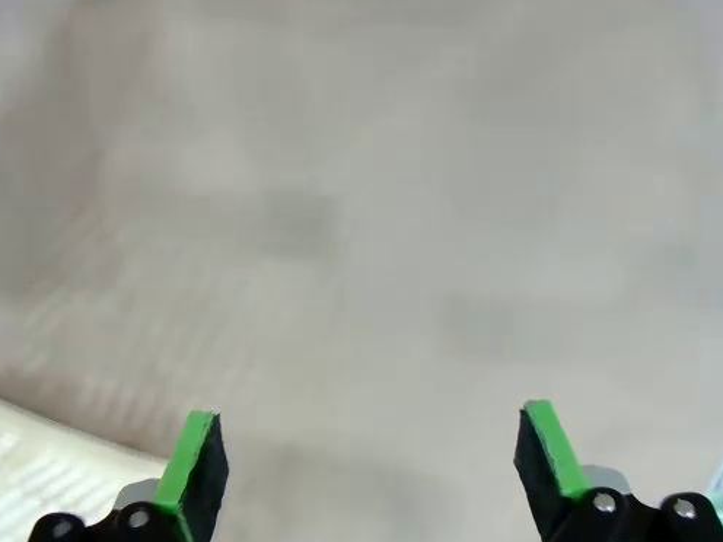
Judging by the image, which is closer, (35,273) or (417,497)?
(35,273)

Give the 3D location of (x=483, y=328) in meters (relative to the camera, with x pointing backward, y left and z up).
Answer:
(-0.276, -0.065, -0.031)

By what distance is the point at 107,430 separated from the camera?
27.9 centimetres

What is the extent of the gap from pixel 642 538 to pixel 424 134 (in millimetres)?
205

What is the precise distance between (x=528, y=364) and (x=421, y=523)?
0.123 m

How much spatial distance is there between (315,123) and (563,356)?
0.609 ft

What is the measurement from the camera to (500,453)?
298 mm

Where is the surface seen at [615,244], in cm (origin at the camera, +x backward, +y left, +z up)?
(-26.9, -14.0, 1.5)

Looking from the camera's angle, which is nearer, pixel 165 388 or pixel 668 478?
pixel 165 388

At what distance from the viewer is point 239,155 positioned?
0.247m

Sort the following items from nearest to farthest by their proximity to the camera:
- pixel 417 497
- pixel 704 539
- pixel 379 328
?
pixel 704 539, pixel 379 328, pixel 417 497

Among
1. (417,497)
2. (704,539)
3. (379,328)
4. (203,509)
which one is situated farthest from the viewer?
(417,497)

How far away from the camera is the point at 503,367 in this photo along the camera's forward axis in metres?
0.283

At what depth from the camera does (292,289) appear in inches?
10.42

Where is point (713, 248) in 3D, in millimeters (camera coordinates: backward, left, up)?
(-274, -215, 14)

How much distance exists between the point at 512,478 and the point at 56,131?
33.0cm

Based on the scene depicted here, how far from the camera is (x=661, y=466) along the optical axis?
313mm

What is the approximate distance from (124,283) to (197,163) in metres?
0.074

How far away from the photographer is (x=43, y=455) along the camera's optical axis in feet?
0.825

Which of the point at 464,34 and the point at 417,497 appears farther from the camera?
the point at 417,497

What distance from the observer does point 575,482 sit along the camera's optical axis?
9.8cm

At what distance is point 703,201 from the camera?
0.266 m

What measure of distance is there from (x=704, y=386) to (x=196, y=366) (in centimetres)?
32.3
